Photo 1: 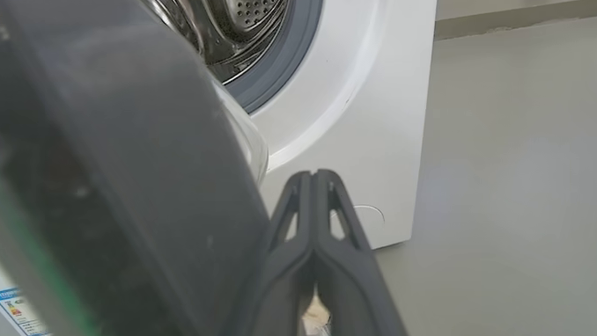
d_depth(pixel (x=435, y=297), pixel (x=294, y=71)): 15.6cm
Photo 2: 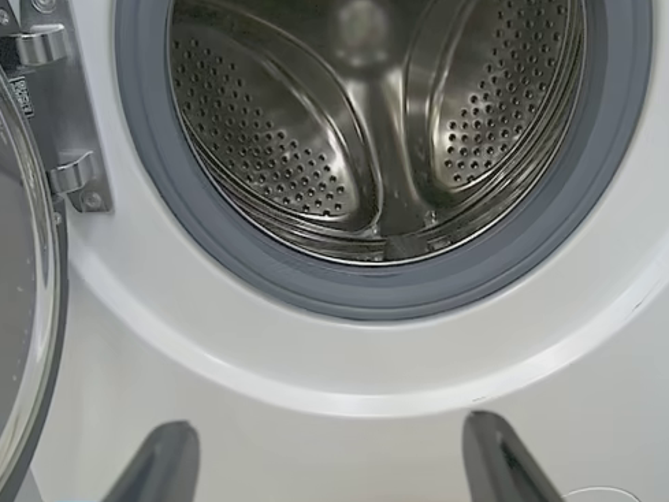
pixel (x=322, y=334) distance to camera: 49.6cm
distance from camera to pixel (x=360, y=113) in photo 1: 51.6cm
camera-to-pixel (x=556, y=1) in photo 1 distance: 127.5cm
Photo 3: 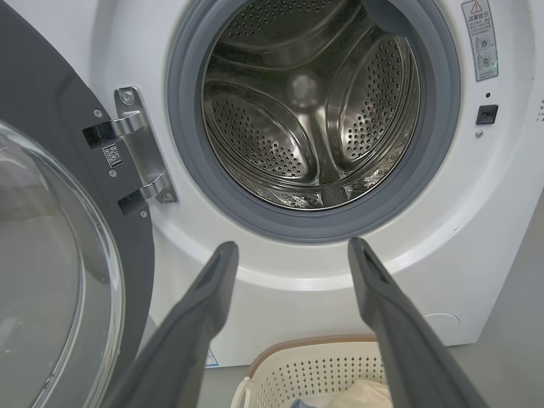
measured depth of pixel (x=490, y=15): 23.5cm
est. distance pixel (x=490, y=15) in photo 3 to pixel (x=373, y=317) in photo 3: 32.2cm
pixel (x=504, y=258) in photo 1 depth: 67.5cm
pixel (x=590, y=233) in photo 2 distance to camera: 46.3cm
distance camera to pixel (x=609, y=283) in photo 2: 47.6cm
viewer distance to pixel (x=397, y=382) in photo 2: 51.5cm
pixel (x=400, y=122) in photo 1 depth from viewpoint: 53.9cm
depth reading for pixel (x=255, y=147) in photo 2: 70.4cm
